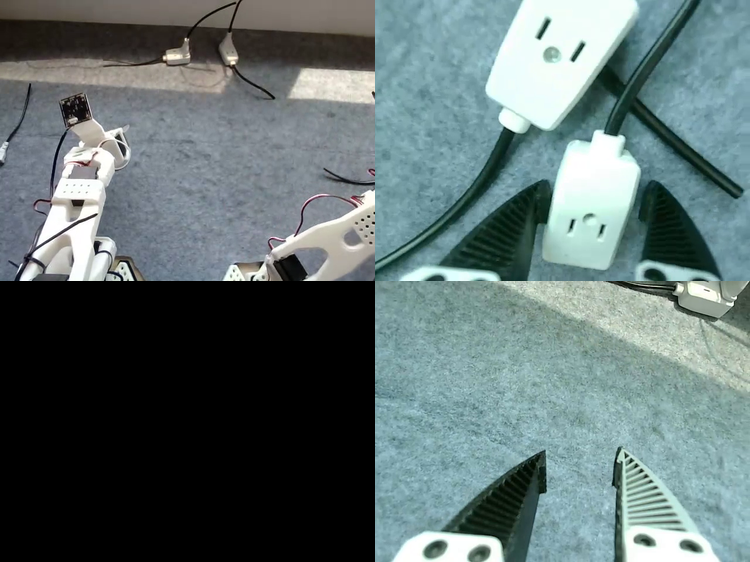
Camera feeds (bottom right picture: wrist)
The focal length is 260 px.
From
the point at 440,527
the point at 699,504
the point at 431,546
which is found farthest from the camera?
the point at 699,504

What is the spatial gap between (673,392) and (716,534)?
0.112m

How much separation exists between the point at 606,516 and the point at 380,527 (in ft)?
0.442

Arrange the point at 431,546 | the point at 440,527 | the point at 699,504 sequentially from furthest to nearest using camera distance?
the point at 699,504
the point at 440,527
the point at 431,546

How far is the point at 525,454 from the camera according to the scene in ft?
0.582

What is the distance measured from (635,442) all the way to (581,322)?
11.1cm

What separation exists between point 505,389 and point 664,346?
0.146m

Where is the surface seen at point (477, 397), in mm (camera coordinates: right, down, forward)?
(-58, -18, 184)

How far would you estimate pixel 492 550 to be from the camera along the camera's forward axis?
70mm

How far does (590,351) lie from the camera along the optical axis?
0.714ft

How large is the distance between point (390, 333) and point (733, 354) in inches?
11.44

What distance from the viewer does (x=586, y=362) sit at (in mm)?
213

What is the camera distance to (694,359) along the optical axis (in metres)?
0.239

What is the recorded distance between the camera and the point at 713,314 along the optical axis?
254 mm

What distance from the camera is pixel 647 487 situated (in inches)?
4.00

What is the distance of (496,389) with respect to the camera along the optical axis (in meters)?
0.188

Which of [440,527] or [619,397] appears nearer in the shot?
[440,527]

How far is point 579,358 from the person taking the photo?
21.3 centimetres

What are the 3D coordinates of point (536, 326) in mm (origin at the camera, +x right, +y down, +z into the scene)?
(-20, -78, 215)

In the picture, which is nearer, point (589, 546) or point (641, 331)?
point (589, 546)

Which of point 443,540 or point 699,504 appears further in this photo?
point 699,504

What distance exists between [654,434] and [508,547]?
0.156 metres

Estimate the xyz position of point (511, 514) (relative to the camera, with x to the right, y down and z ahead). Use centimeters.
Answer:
(-1.7, 3.2, 9.2)
